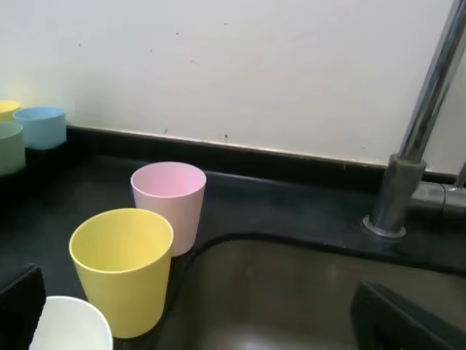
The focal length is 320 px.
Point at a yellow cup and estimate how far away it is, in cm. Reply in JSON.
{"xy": [122, 241], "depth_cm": 28.3}
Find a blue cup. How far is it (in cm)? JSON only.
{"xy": [29, 116], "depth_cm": 51.3}
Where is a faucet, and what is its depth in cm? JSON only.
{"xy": [403, 185], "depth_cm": 34.9}
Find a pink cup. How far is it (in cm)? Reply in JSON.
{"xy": [167, 181], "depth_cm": 36.2}
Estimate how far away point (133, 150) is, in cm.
53.7
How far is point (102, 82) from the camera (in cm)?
51.3
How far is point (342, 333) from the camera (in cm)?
28.2
